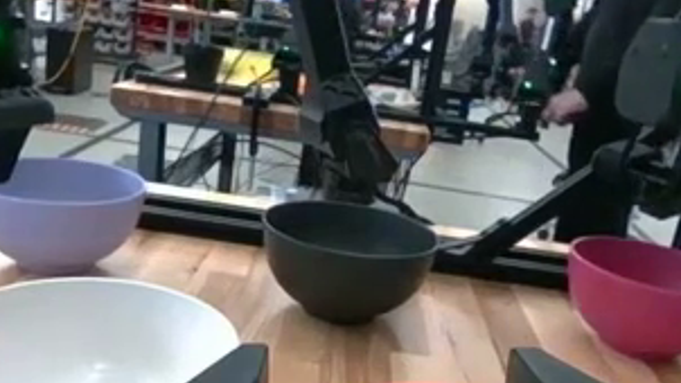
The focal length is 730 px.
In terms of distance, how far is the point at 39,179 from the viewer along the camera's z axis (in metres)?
0.681

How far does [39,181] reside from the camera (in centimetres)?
68.0

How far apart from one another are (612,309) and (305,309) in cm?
25.6

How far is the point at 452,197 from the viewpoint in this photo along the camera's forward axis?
3432 millimetres

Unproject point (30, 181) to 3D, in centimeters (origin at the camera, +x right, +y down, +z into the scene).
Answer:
(-28.7, -0.9, 67.6)

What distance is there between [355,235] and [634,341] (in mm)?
260

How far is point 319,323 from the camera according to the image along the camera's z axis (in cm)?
60.3

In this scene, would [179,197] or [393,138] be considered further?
[393,138]

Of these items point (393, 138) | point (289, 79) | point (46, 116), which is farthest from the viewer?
point (289, 79)

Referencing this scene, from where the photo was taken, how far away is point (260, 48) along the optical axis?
6.787ft

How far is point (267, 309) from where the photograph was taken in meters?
0.613

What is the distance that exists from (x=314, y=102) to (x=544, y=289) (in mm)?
311

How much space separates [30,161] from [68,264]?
0.121m

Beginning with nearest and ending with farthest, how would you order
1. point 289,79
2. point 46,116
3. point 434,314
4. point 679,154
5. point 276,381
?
point 276,381 → point 679,154 → point 46,116 → point 434,314 → point 289,79

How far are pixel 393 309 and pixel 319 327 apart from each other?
0.089 metres

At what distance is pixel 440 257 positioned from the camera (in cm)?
77.6

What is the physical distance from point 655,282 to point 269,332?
0.374 meters

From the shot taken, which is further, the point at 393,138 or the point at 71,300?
the point at 393,138

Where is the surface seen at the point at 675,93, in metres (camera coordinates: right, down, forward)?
(0.243, -0.070, 0.537)

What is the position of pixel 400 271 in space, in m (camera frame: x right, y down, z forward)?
(0.046, 0.063, 0.564)

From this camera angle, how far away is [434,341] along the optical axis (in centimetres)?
59.9

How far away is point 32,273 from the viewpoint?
61.5 cm

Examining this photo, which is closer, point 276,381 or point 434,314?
point 276,381
